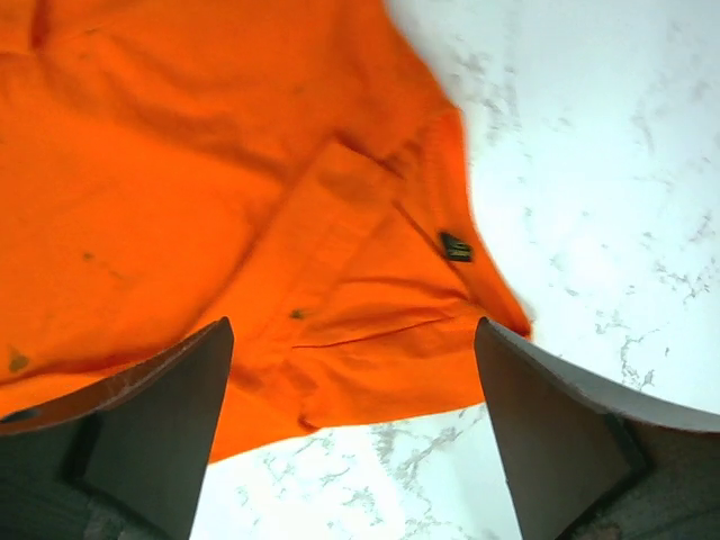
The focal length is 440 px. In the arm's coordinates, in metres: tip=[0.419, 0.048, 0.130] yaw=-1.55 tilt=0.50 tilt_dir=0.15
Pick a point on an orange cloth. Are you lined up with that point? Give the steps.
Orange cloth: at (243, 160)
Going straight down, the gripper lands at: (366, 238)
Offset right in the picture: about -0.067 m
Offset up in the picture: about 0.043 m
Picture right, in the arm's axes = (cos(yaw), sin(yaw)) = (cos(-1.55), sin(-1.55)) = (0.021, -1.000)
Picture up, in the arm's axes = (-sin(yaw), cos(yaw)) = (1.000, 0.021)
Move = offset right * picture right + offset up * picture up = -0.067 * (0.021, -1.000) + 0.043 * (1.000, 0.021) = (0.042, 0.068) m
Goal = tip + move = (0.419, 0.048) + (0.042, 0.068) = (0.461, 0.116) m
Distance to move = sqrt(0.042^2 + 0.068^2) = 0.080 m
Lined up (within 0.02 m)? 0.080 >= 0.02, so no
